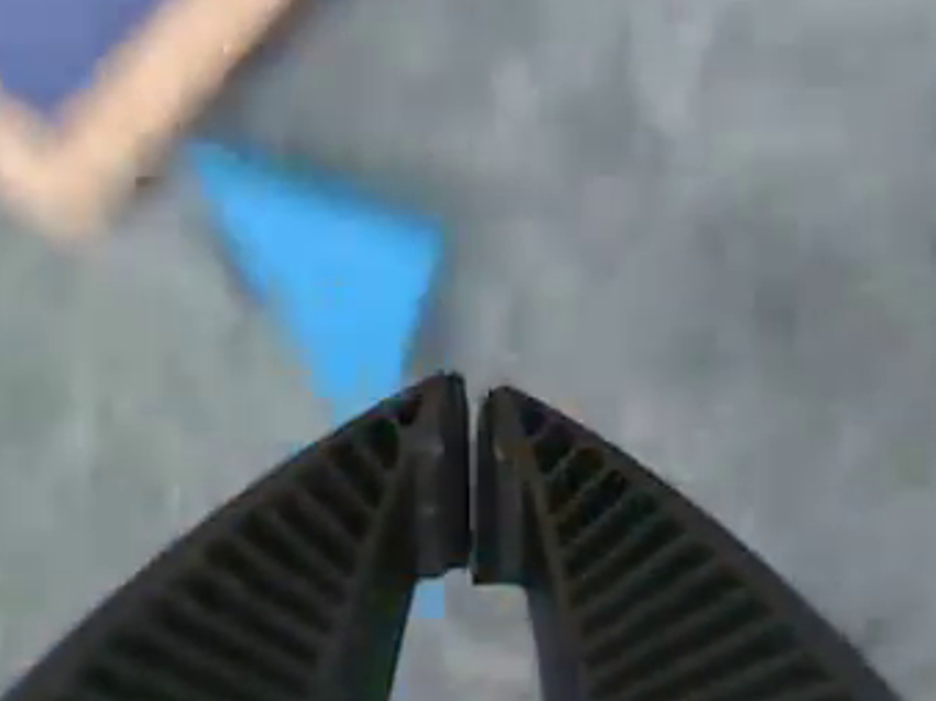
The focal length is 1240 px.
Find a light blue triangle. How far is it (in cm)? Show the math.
Position in the image: (346, 263)
Edges: (258, 293), (387, 207)
Apparent span = √((387 - 258)² + (293 - 207)²) = 155 px
Physical span ≈ 2.0 cm
Distance = focal length · physical span / apparent span = 1240 · 2.0 / 155 = 16.0 cm
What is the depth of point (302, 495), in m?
0.107
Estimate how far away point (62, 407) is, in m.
0.176
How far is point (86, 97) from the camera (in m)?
0.155
